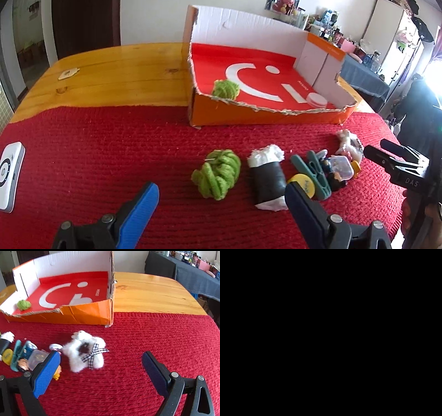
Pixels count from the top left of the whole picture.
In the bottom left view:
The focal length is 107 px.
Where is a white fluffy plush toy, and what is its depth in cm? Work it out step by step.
Position in the image: (86, 353)
Endpoints: (76, 332), (94, 369)
Apparent size = √((94 - 76)² + (369 - 332)²) = 41 px
True size ≈ 5.5 cm
Distance from the camera = focal length × true size / apparent size = 107 × 5.5 / 41 = 14.4 cm
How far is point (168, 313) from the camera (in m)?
0.198
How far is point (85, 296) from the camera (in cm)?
23.8
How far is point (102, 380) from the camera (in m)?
0.120
